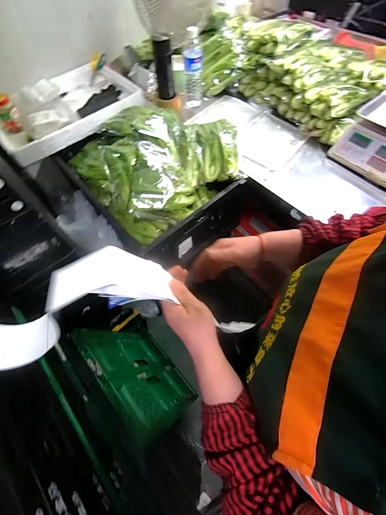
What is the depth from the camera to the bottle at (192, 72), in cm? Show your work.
Opposite edges: (193, 26), (192, 108)
Real size across the view: about 30.0 cm
Size in pixels = sqrt((193 - 192)^2 + (108 - 26)^2) = 82 px
Focal length: about 240 px
Depth = focal length * real size / size in pixels = 240 * 30.0 / 82 = 87.8 cm
